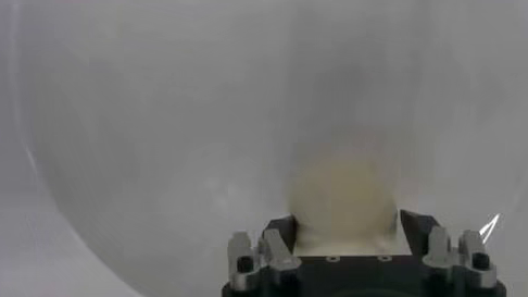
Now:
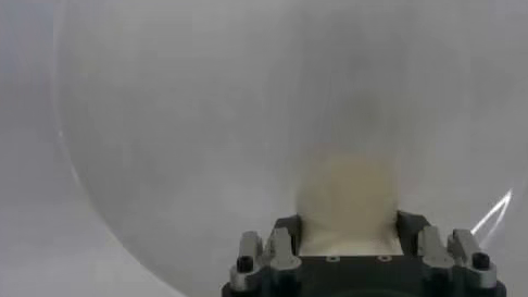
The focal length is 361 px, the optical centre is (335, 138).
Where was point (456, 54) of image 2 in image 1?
[460, 58]
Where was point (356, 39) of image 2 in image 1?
[358, 35]
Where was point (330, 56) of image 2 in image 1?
[330, 51]
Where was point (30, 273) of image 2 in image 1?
out of view
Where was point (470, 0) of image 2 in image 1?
[478, 2]
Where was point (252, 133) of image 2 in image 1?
[241, 130]
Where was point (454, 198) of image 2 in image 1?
[448, 206]
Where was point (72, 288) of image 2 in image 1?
out of view
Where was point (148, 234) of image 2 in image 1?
[118, 238]
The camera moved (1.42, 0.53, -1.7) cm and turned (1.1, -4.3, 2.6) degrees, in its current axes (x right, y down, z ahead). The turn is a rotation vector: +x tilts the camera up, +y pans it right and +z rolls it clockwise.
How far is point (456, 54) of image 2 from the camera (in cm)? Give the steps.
Same point in image 1: (460, 58)
Lens distortion: small
Corrected for the turn = (460, 58) rotated by (-1.1, 4.3, -2.6) degrees = (487, 57)
Disparity in x = 487 - 456 = 31 px
Pixels from centre = 487 - 335 = 152 px
Depth = (focal length * move right - pixels from centre * move ahead) / disparity = (361 * 1.42 - 152 * (-1.7)) / 31 = (512.62 - (-258.4)) / 31 = 771.02 / 31 = 24.9 cm
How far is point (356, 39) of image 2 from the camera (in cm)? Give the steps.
Same point in image 1: (358, 35)
Lens distortion: small
Corrected for the turn = (358, 35) rotated by (-1.1, 4.3, -2.6) degrees = (381, 40)
Disparity in x = 381 - 356 = 25 px
Pixels from centre = 381 - 335 = 46 px
Depth = (focal length * move right - pixels from centre * move ahead) / disparity = (361 * 1.42 - 46 * (-1.7)) / 25 = (512.62 - (-78.2)) / 25 = 590.82 / 25 = 23.6 cm
